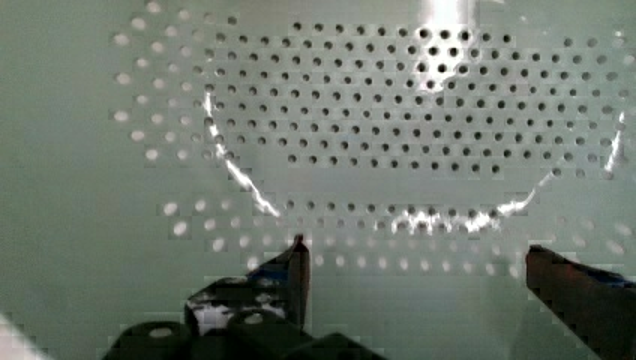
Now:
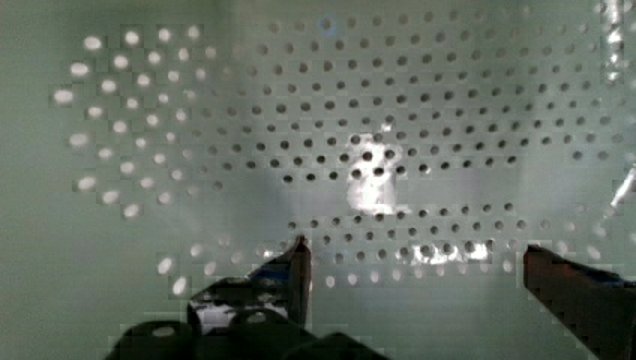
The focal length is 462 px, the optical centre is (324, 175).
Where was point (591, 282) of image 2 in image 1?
on the gripper
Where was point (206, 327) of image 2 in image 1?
on the gripper
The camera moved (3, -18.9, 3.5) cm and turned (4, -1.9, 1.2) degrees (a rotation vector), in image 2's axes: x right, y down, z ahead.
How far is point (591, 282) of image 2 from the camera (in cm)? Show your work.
Same point in image 1: it moves with the camera, so can't triangulate
Estimated depth ≈ 13.2 cm
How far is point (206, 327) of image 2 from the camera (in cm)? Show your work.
Same point in image 1: it moves with the camera, so can't triangulate
Estimated depth ≈ 10.4 cm
